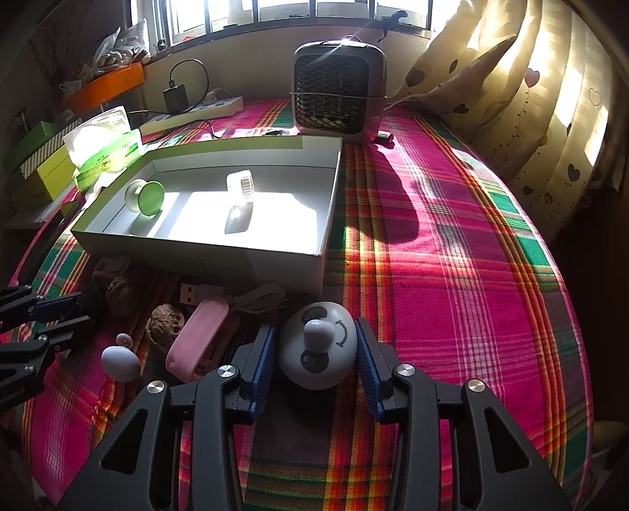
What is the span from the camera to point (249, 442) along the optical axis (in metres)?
0.089

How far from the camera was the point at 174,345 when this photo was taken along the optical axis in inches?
3.86

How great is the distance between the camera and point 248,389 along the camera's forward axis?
72 millimetres

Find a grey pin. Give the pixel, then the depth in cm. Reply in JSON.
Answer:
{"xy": [119, 361], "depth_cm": 9.1}

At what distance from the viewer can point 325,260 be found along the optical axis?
0.158 m

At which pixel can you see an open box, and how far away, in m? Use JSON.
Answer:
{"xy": [220, 251], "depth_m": 0.120}

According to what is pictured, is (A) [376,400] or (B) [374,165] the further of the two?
(B) [374,165]

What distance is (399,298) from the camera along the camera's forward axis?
0.455ft

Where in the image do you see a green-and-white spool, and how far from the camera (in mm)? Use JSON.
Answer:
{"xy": [145, 198], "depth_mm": 177}

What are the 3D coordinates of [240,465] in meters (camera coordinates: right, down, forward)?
(-0.035, 0.096, 0.081)

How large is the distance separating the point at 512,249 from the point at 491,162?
0.497 meters

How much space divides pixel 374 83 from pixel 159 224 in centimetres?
25.9

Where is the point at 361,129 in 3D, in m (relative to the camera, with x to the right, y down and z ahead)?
(0.055, -0.154, 0.243)

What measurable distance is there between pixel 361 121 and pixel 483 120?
1.310 feet

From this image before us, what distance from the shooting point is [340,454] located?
86 millimetres

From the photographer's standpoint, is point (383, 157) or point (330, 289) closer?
point (330, 289)

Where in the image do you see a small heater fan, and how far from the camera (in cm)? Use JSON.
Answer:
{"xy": [339, 90], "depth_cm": 21.9}

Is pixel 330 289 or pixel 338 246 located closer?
pixel 330 289

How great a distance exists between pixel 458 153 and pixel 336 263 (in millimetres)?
289

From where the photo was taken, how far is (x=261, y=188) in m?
0.208

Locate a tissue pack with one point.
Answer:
[102,142]

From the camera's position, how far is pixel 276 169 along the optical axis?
0.228 meters

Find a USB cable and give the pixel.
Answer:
[196,293]
